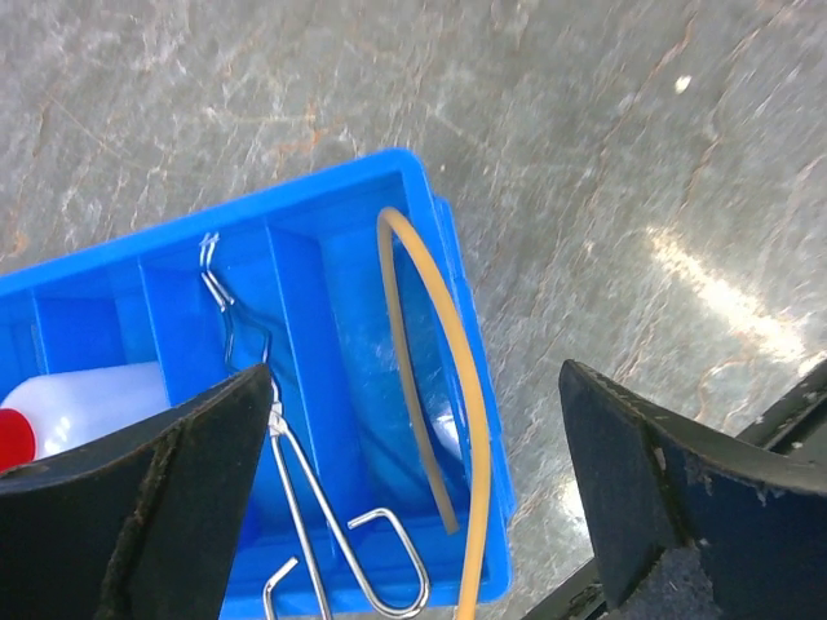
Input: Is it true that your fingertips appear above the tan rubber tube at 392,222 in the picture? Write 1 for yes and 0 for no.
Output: 0.
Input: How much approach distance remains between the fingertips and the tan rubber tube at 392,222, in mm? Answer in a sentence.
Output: Ignoring sideways offset, the tan rubber tube at 392,222 is ahead of the fingertips along the approach axis by 91 millimetres.
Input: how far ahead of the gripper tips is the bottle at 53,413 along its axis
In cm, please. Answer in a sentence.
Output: Counting only the direction the gripper points, the bottle at 53,413 is ahead of the jaw tips by 3.4 centimetres.
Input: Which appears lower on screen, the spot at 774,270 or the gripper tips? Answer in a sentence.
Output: The gripper tips are lower in the image.
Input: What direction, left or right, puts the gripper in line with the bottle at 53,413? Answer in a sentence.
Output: The bottle at 53,413 lies to the gripper's left.
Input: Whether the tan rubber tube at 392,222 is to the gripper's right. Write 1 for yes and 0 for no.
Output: 0
